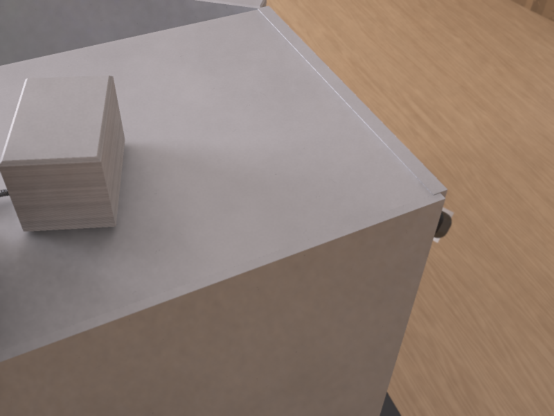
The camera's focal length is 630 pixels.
Measured in 3D, the distance from the point at (392,218) to the block @ (65,154) is 12 cm.
In terms of distance to the camera, between the point at (235,235) and the point at (415,143) the larger belongs to the point at (415,143).
Behind the block @ (65,154), at a greater camera distance, sits the point at (408,334), by 183 cm.
The camera depth at the point at (245,102) is 30 cm.
The camera is separated from the point at (392,218) by 25 cm.
Seen from the camera, the point at (169,253) lies at a depth of 23 cm.
From the viewpoint of this photo, the point at (75,412) is 23 cm away.
